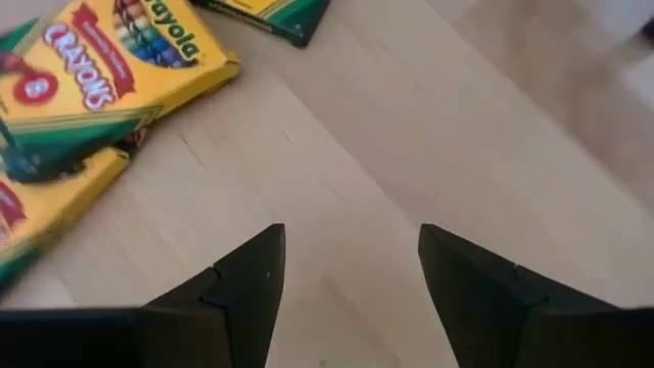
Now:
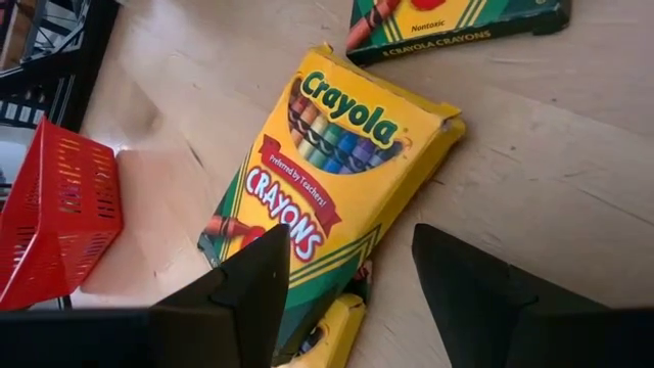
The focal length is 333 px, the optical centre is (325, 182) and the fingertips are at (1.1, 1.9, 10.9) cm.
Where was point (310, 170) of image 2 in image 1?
[121, 50]
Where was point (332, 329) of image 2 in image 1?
[95, 167]
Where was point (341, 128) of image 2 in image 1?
[159, 33]
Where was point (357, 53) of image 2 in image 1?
out of view
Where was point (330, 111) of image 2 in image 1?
[155, 18]
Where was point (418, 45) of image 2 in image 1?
[232, 11]
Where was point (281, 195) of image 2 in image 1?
[84, 57]
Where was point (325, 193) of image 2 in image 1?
[128, 70]
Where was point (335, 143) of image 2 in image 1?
[151, 41]
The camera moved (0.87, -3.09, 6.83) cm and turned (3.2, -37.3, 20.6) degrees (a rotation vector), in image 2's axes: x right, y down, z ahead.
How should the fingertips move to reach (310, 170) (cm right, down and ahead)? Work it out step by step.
Match in image 1: (121, 50)
Lens distortion: small
With the camera's turn undone = (121, 50) rotated by (-3.2, 37.3, -20.6) degrees = (333, 122)
Disparity in y = 122 − 170 = -48 px
Pixels from centre = 122 − 182 = -60 px
Depth = (focal length × move down − pixels from centre × move ahead) ÷ disparity = (333 × (-3.09) − (-60) × 6.83) ÷ (-48) = (-1028.97 − (-409.8)) ÷ (-48) = -619.17 ÷ (-48) = 12.9 cm
Right of the camera = (x − centre x) × depth ÷ focal length = (310 − 325) × 12.9 ÷ 333 = -0.6 cm
Down from the camera = (y − centre y) × depth ÷ focal length = (170 − 182) × 12.9 ÷ 333 = -0.5 cm
From the fingertips = (right, down, depth) − fingertips = (-0.6, -0.5, 12.9) − (1.1, 1.9, 10.9) = (-1.7, -2.4, 2.0) cm
Between the fingers? no
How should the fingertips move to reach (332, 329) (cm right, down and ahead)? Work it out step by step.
Match in image 1: (95, 167)
Lens distortion: small
With the camera's turn undone = (95, 167) rotated by (-3.2, 37.3, -20.6) degrees = (347, 219)
Disparity in y = 219 − 329 = -110 px
Pixels from centre = 219 − 182 = 37 px
Depth = (focal length × move down − pixels from centre × move ahead) ÷ disparity = (333 × (-3.09) − 37 × 6.83) ÷ (-110) = (-1028.97 − 252.71) ÷ (-110) = -1281.68 ÷ (-110) = 11.7 cm
Right of the camera = (x − centre x) × depth ÷ focal length = (332 − 325) × 11.7 ÷ 333 = 0.2 cm
Down from the camera = (y − centre y) × depth ÷ focal length = (329 − 182) × 11.7 ÷ 333 = 5.2 cm
From the fingertips = (right, down, depth) − fingertips = (0.2, 5.2, 11.7) − (1.1, 1.9, 10.9) = (-0.9, 3.3, 0.8) cm
Between the fingers? no
